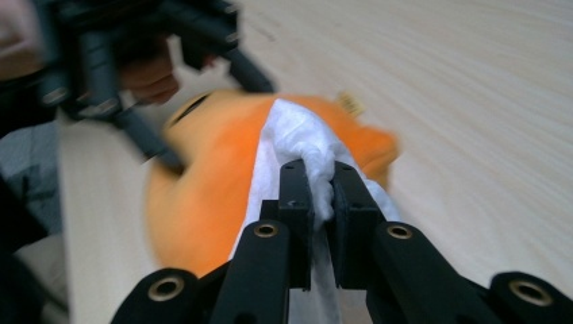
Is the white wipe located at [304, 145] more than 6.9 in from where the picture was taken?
no

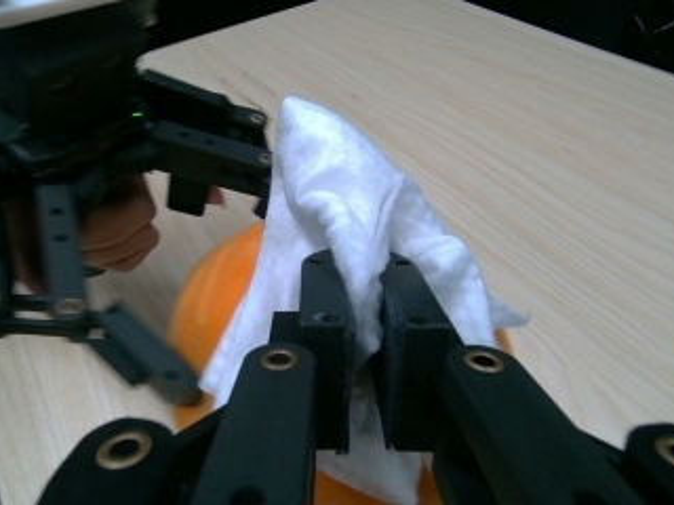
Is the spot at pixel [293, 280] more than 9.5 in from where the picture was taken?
no

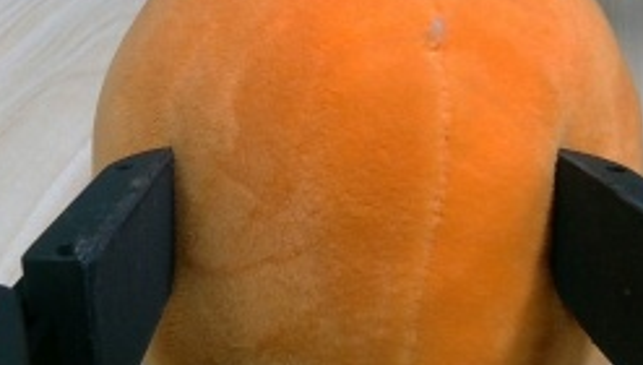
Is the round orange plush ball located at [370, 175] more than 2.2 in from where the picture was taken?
yes

